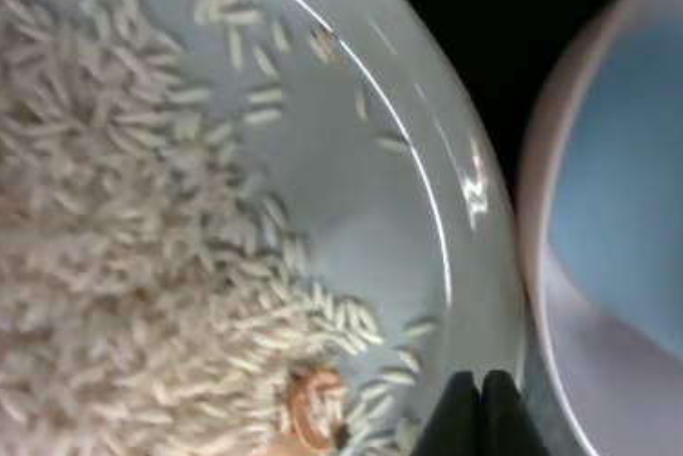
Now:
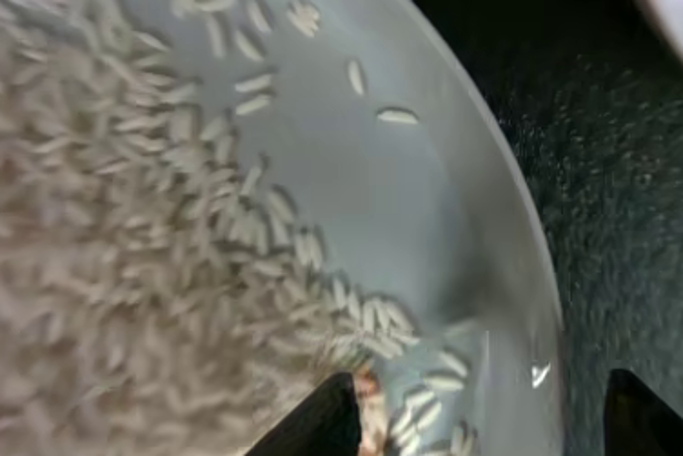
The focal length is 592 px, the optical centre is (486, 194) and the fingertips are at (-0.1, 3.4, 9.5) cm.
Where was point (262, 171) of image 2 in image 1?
[262, 178]
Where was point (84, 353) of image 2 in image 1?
[63, 342]
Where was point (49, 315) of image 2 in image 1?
[28, 302]
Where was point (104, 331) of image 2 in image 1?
[86, 321]
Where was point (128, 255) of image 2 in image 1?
[118, 246]
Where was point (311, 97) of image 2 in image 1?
[317, 115]
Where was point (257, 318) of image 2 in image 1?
[241, 315]
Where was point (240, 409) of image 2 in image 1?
[217, 400]
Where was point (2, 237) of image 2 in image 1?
out of view
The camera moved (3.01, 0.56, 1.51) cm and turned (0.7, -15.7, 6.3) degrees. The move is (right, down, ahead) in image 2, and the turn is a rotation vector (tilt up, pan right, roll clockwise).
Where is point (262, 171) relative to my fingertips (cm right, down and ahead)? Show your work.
Same point in image 1: (262, 178)
Lens distortion: small
Corrected for the turn = (262, 178) rotated by (-0.7, 15.7, -6.3) degrees = (434, 201)
Disparity in x = 434 - 262 = 172 px
Pixels from centre = 434 - 486 = -52 px
Depth = (focal length * move right - pixels from centre * move ahead) / disparity = (592 * 3.01 - (-52) * 1.51) / 172 = (1781.92 - (-78.52)) / 172 = 1860.44 / 172 = 10.8 cm
Right of the camera = (x - centre x) * depth / focal length = (262 - 486) * 10.8 / 592 = -4.1 cm
Down from the camera = (y - centre y) * depth / focal length = (171 - 194) * 10.8 / 592 = -0.4 cm
From the fingertips = (right, down, depth) - fingertips = (-4.1, -0.4, 10.8) - (-0.1, 3.4, 9.5) = (-4.0, -3.8, 1.3) cm
Between the fingers? no
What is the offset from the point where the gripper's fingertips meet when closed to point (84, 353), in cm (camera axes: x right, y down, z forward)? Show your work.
Same point in image 1: (63, 342)
Lens distortion: small
Corrected for the turn = (63, 342) rotated by (-0.7, 15.7, -6.3) degrees = (287, 361)
Disparity in x = 287 - 84 = 203 px
Pixels from centre = 287 - 486 = -199 px
Depth = (focal length * move right - pixels from centre * move ahead) / disparity = (592 * 3.01 - (-199) * 1.51) / 203 = (1781.92 - (-300.49)) / 203 = 2082.41 / 203 = 10.3 cm
Right of the camera = (x - centre x) * depth / focal length = (84 - 486) * 10.3 / 592 = -7.0 cm
Down from the camera = (y - centre y) * depth / focal length = (353 - 194) * 10.3 / 592 = 2.8 cm
From the fingertips = (right, down, depth) - fingertips = (-7.0, 2.8, 10.3) - (-0.1, 3.4, 9.5) = (-6.9, -0.6, 0.8) cm
Between the fingers? no
